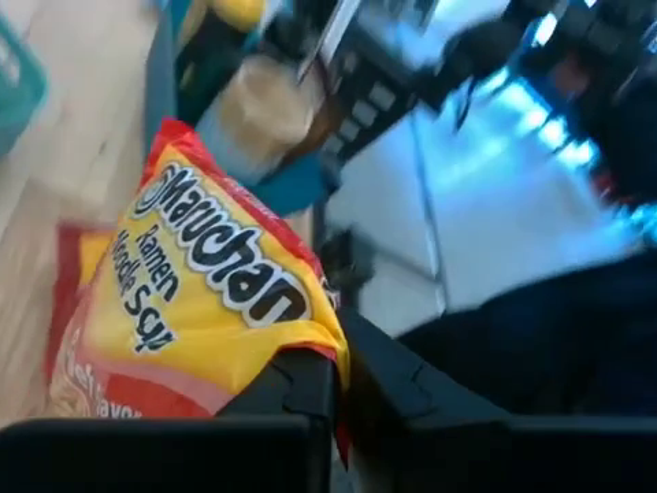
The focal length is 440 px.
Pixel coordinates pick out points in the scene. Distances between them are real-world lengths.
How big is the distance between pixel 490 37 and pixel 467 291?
1472 mm

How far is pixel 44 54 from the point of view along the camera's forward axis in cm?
31.3

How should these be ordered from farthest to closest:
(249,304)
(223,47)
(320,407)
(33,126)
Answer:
(223,47), (33,126), (249,304), (320,407)

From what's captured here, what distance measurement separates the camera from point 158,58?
1.106 feet

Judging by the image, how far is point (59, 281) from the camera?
237mm

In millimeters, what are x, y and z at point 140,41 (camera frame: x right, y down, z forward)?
(-170, -185, 388)

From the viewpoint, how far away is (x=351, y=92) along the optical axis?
0.73 metres

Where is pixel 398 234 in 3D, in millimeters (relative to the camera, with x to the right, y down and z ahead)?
(299, -50, 1949)

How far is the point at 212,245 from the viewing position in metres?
0.10

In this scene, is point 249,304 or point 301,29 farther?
point 301,29

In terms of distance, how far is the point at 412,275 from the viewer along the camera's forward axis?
1.87 m

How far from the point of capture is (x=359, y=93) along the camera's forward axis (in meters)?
0.73

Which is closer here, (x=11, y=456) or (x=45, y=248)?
(x=11, y=456)

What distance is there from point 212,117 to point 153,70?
102mm

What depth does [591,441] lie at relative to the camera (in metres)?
0.04

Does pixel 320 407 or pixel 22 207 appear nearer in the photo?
pixel 320 407

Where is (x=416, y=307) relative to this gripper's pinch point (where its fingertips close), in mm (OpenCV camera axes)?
(344, 222, 1681)

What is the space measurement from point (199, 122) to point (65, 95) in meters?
0.10

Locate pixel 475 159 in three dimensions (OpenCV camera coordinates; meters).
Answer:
(0.865, -0.515, 2.704)

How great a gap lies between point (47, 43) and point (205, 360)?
34.7 cm

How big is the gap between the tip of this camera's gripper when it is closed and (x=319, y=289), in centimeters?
2.5

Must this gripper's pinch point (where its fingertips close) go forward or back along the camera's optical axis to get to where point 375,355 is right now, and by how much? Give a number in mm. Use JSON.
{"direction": "back", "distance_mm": 31}

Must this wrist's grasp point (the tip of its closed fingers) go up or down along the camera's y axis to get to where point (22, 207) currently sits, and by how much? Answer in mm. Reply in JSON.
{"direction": "up", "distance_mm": 44}

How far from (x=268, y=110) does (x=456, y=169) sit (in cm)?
235.5

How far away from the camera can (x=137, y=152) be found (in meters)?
0.33

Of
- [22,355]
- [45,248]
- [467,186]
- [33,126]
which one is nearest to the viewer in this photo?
[22,355]
